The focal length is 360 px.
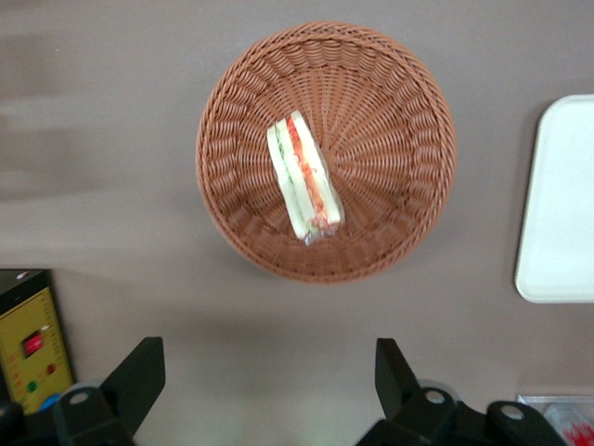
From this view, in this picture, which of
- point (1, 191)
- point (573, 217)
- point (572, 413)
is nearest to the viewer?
point (573, 217)

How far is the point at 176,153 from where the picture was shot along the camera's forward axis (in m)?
0.47

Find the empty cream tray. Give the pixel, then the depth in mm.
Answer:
(561,200), 456 mm

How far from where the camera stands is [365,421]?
0.57m

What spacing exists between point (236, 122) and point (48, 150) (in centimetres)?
26.0

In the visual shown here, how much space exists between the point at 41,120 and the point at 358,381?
0.57 m

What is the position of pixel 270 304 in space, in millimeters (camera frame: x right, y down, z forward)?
(-42, 111, 523)

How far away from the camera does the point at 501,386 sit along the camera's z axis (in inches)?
21.39

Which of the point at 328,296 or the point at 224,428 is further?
the point at 224,428

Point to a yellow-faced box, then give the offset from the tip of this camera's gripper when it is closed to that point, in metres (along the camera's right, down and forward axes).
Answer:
(32,348), offset (-0.354, 0.114, 0.328)

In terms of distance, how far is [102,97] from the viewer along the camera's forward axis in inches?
17.70

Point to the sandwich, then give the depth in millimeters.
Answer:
(303,176), 369 millimeters

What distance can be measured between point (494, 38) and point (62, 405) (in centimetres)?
50.0

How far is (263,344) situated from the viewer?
543 millimetres

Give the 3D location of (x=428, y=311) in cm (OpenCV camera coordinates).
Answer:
(18.4, 12.0, 51.4)

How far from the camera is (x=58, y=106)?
1.495 feet

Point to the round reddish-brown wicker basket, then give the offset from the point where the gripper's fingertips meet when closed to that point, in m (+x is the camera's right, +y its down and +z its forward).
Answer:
(390, 102), offset (0.119, -0.200, 0.259)

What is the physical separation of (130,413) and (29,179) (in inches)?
19.59

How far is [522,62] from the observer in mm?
415

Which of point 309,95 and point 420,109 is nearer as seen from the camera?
point 420,109

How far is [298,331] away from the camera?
0.53m
